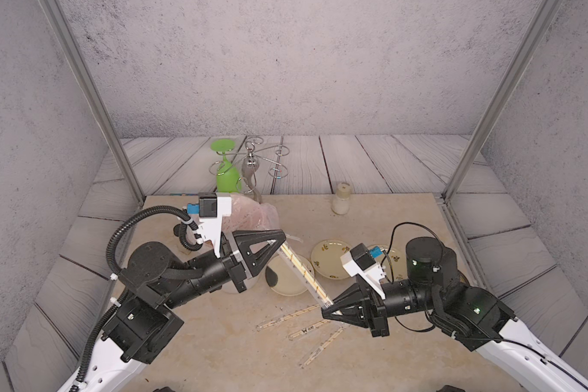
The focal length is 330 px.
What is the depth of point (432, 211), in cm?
119.2
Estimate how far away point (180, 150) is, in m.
1.117
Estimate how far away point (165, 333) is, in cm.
45.4
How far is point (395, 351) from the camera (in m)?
0.863
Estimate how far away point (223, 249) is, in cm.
46.8
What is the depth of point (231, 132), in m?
1.072
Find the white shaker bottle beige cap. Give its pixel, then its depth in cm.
(341, 204), 116.6 cm
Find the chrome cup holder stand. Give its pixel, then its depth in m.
(251, 156), 0.924 m
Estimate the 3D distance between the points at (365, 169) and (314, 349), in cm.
65.7
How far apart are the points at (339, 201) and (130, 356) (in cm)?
85.5
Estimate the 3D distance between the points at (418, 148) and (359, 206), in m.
0.281
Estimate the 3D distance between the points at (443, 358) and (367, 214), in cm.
52.3
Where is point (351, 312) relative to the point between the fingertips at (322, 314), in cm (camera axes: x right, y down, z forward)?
5.4, 0.0, 1.0
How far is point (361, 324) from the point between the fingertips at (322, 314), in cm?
6.8
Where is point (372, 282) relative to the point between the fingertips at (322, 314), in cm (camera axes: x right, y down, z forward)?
7.3, -6.5, -4.8
